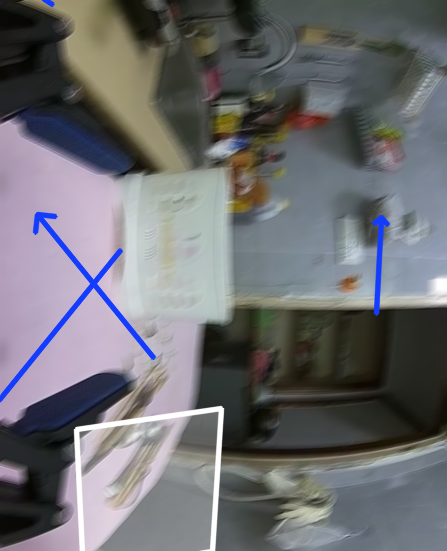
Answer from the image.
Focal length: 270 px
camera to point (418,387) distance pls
Around 1618 mm.

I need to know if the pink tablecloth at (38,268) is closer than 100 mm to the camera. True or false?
false

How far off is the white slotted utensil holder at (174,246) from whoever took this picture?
284 mm.

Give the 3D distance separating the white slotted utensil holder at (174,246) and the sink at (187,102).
Roughly 680 mm in a straight line.

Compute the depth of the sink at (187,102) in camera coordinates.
Maybe 720 mm.

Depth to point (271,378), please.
About 2096 mm.

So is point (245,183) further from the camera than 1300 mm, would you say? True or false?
false

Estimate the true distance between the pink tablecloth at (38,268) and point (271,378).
About 2182 mm, straight-line.

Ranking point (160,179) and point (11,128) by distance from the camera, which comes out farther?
I think point (160,179).

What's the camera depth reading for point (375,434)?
Roughly 1261 mm.

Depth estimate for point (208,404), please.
I'd estimate 1321 mm.

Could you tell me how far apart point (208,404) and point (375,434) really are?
Just about 1084 mm.

